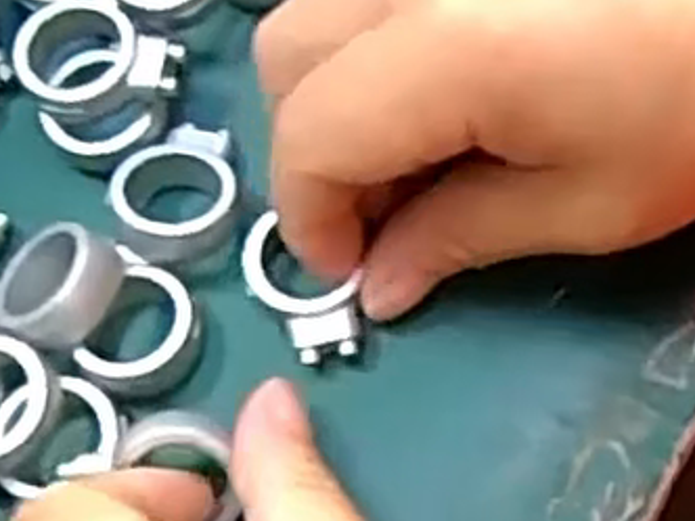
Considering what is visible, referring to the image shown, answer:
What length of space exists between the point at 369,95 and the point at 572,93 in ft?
0.115

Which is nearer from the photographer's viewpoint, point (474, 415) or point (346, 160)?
point (346, 160)

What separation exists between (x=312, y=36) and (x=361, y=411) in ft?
0.248

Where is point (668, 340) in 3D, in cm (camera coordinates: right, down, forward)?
(6.5, 1.6, 28.1)

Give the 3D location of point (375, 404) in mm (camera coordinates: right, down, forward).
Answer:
(6, 29, 286)

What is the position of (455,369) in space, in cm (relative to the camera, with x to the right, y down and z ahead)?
(2.2, 2.2, 28.6)

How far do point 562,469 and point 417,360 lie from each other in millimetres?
37

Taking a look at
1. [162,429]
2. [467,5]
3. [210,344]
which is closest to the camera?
[467,5]

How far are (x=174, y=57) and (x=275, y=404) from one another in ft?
0.260

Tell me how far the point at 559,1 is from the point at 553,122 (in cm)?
2.0

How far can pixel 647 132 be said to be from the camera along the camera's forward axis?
0.237 m

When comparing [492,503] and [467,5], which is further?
[492,503]

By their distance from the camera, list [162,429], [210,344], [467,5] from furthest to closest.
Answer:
[210,344] → [162,429] → [467,5]

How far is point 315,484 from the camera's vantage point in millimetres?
257

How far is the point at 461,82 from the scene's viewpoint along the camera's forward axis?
235 millimetres

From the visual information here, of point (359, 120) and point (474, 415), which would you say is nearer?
point (359, 120)

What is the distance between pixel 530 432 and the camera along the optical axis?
0.280 meters

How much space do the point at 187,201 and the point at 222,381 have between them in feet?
0.135

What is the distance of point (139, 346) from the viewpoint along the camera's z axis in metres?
0.299

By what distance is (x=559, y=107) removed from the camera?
0.235 metres

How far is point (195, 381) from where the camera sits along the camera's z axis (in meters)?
0.293

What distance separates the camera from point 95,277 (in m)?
0.287

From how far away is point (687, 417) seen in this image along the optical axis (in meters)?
0.277
